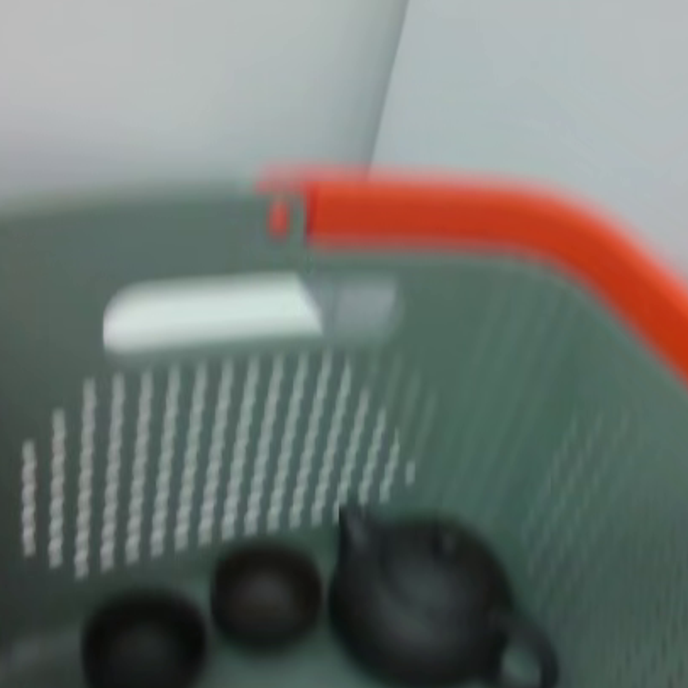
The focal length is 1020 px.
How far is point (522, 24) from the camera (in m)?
0.593
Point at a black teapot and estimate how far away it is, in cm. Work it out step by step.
Pixel: (421, 604)
Edges: (331, 589), (520, 615)
Size in pixels = √((520 - 331)² + (615 - 589)²) = 191 px
True size ≈ 8.4 cm
Depth = focal length · true size / size in pixels = 1020 · 8.4 / 191 = 44.9 cm
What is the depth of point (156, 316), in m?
0.571
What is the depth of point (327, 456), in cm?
44.6
